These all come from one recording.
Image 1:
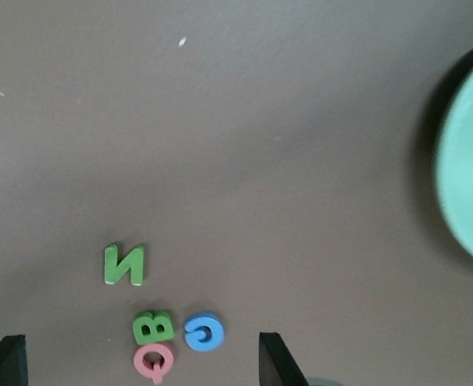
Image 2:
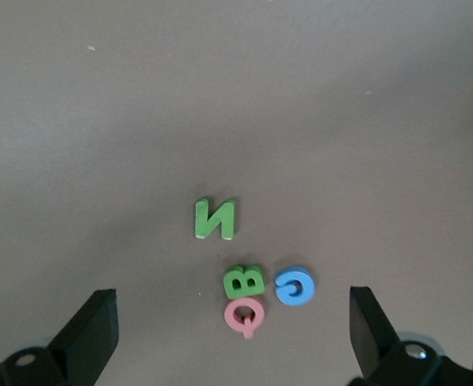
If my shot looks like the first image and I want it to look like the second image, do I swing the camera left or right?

left

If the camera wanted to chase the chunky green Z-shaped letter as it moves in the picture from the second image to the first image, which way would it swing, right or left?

left

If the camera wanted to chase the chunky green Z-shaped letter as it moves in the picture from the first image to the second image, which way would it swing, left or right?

right

